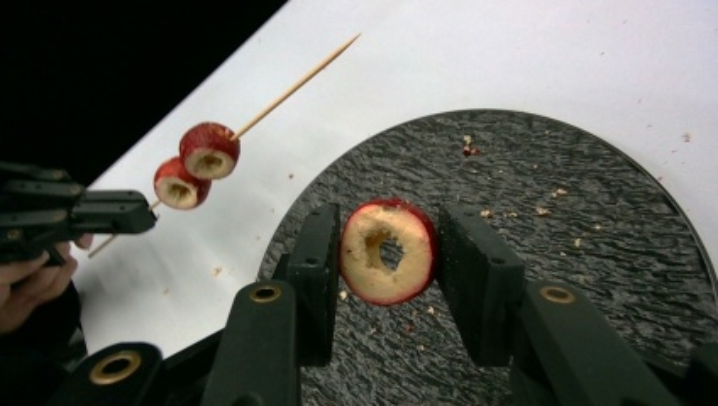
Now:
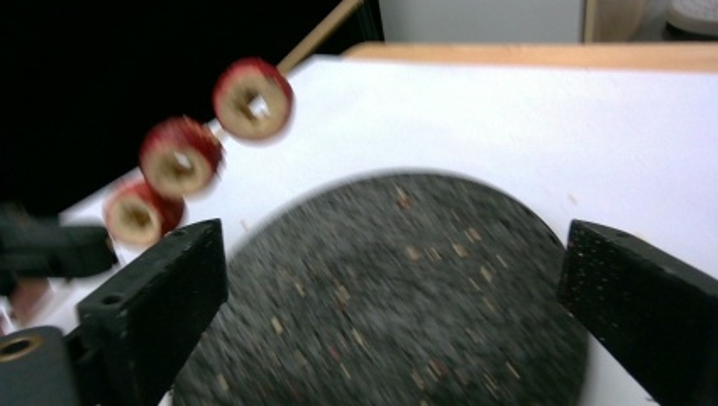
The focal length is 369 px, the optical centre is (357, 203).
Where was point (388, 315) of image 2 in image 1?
hidden
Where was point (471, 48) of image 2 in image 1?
out of view
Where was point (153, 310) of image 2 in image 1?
on the gripper
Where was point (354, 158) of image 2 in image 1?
[402, 87]
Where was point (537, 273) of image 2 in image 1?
[647, 247]
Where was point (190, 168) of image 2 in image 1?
moved
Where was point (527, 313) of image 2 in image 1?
[633, 296]
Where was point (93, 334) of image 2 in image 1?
on the gripper
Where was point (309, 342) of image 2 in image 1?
[379, 314]
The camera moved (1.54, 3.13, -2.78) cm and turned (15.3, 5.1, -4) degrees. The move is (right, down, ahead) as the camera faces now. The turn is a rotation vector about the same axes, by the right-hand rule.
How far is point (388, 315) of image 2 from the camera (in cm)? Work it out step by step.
Same point in image 1: hidden, so can't triangulate
Depth: about 19.3 cm
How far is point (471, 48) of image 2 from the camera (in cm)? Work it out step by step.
Same point in image 1: out of view, so can't triangulate
Depth: about 46.5 cm
